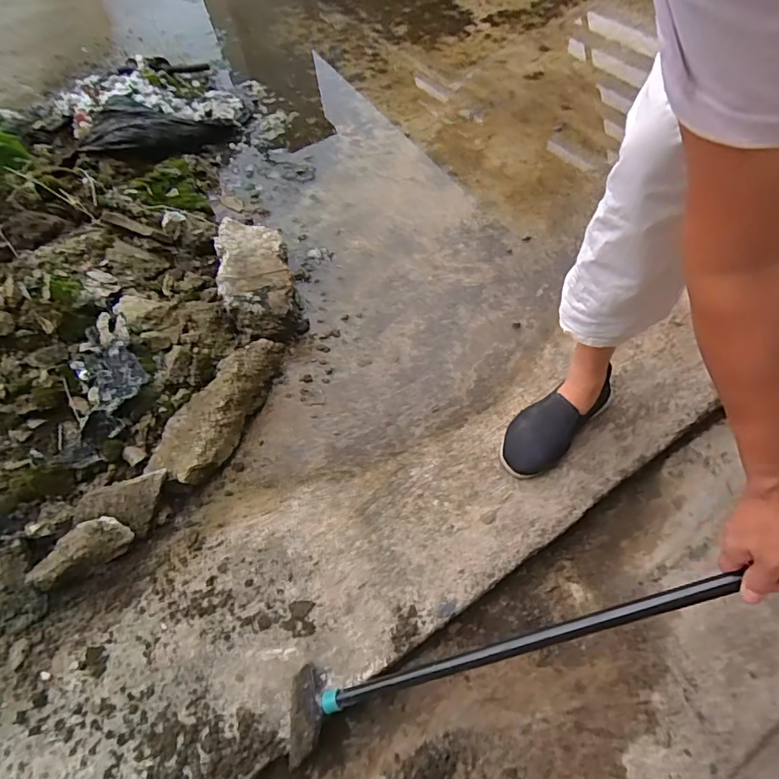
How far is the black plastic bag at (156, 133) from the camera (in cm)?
120.4
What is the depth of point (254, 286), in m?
0.883
